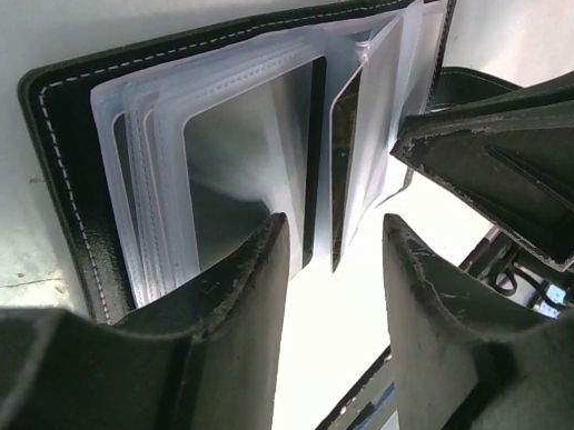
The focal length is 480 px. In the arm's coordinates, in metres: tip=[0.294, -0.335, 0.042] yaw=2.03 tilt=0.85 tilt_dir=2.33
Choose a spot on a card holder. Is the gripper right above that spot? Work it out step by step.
Card holder: at (185, 121)
Spot straight below the gripper: (296, 199)
Error right in the picture ≈ -0.036 m
Error up in the picture ≈ 0.050 m
Picture right, in the arm's axes = (cos(yaw), sin(yaw)) = (cos(2.03), sin(2.03)) = (-0.443, 0.896)
Picture up, in the arm's axes = (-sin(yaw), cos(yaw)) = (-0.896, -0.443)
Move = error right × picture right + error up × picture up = -0.036 × (-0.443, 0.896) + 0.050 × (-0.896, -0.443) = (-0.029, -0.054) m
New position = tip + move = (0.294, -0.335) + (-0.029, -0.054) = (0.265, -0.389) m
Distance to move = √((-0.029)² + (-0.054)²) = 0.061 m
Lined up (within 0.02 m)? 0.061 ≥ 0.02, so no
